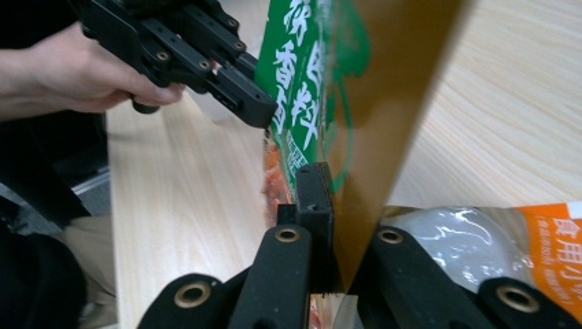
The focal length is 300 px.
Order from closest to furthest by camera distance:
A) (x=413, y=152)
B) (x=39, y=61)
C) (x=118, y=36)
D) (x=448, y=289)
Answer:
1. (x=448, y=289)
2. (x=118, y=36)
3. (x=39, y=61)
4. (x=413, y=152)

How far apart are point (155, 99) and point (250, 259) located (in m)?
0.143

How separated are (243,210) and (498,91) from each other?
0.897 feet

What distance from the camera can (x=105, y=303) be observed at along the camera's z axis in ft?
1.180

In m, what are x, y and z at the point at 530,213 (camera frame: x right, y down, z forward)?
(0.150, 0.031, 0.186)

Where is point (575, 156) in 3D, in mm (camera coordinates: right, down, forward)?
(225, -6, 234)

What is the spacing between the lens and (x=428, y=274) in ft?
0.188

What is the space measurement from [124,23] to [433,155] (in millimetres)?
250

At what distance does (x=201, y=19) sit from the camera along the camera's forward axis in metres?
0.195

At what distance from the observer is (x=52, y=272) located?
1.083 ft

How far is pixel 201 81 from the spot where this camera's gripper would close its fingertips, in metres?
0.105

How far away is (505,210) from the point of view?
188 millimetres

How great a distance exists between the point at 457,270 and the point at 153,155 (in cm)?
31.5

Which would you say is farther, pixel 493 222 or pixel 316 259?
pixel 493 222

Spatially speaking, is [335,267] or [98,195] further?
[98,195]

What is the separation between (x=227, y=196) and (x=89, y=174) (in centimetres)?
127.5

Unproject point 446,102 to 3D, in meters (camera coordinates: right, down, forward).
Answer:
(0.157, -0.063, 0.298)

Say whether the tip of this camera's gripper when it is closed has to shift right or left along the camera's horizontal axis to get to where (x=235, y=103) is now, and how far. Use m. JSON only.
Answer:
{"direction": "left", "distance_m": 0.042}

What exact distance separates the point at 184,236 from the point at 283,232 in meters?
0.220

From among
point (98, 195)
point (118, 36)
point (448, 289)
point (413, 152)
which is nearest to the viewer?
point (448, 289)

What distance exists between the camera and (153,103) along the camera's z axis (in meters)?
0.235

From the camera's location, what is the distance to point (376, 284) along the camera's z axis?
0.066 metres

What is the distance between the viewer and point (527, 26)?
0.343 metres

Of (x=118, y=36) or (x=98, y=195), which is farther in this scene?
(x=98, y=195)

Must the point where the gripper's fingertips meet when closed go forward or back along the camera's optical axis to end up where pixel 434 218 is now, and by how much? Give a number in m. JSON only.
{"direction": "forward", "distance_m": 0.080}

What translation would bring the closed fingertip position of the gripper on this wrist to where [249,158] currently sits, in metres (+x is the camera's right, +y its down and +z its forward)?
(-0.051, -0.013, 0.196)

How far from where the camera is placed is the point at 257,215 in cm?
26.3
